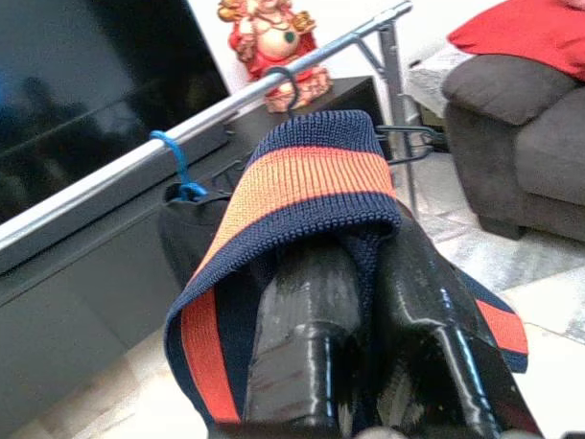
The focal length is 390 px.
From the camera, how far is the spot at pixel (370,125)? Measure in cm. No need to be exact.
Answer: 9 cm
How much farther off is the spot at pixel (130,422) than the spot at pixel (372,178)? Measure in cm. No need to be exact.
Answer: 111 cm
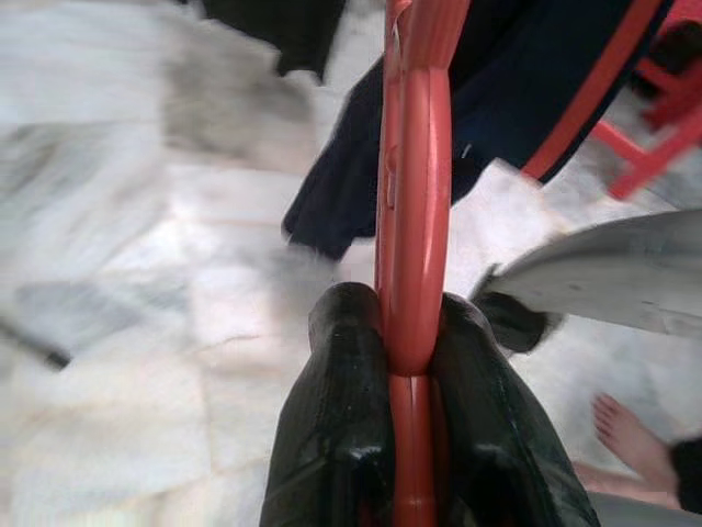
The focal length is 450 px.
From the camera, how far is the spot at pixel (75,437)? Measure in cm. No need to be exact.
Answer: 68 cm
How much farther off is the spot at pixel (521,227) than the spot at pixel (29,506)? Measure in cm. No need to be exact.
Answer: 33 cm
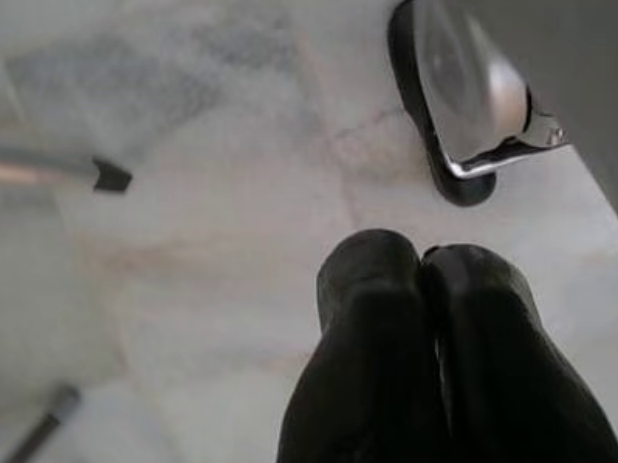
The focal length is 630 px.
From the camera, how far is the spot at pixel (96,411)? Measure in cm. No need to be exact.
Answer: 70 cm
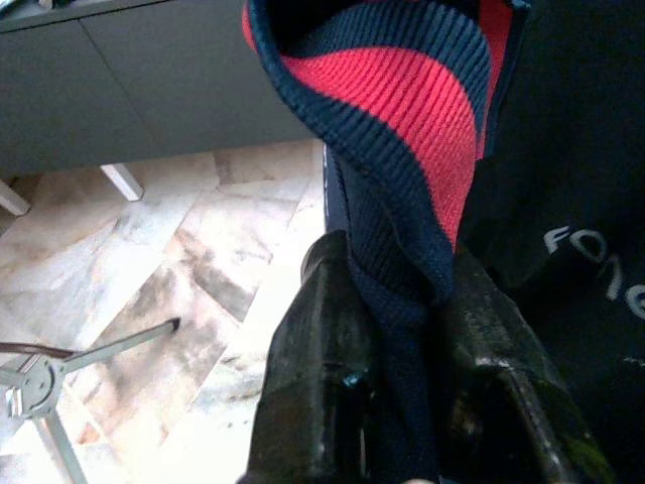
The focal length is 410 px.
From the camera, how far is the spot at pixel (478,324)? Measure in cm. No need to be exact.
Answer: 6 cm
